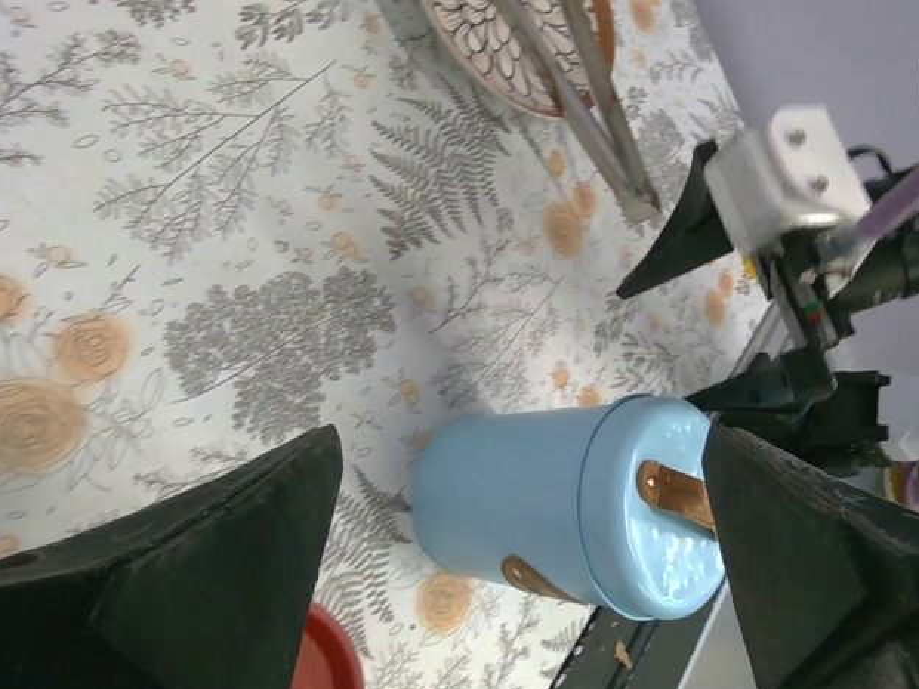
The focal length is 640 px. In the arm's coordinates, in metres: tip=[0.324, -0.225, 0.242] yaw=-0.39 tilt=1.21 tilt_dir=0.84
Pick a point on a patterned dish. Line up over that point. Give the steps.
Patterned dish: at (496, 36)
Going straight down, the gripper lands at: (223, 470)
Offset right in the image ≈ 0.154 m
Offset up in the image ≈ 0.325 m
Image right, in the arm's axes = (cos(yaw), sin(yaw)) = (cos(-0.39), sin(-0.39)) = (0.925, -0.380)
Image up, in the arm's axes = (-sin(yaw), cos(yaw)) = (0.380, 0.925)
Move = offset right × image right + offset up × image up = 0.154 × (0.925, -0.380) + 0.325 × (0.380, 0.925) = (0.266, 0.242) m
Target = tip + move = (0.324, -0.225) + (0.266, 0.242) = (0.590, 0.017) m
Length of the move = √(0.266² + 0.242²) = 0.360 m
Lined up before moving (within 0.02 m)? 0.360 ≥ 0.02, so no
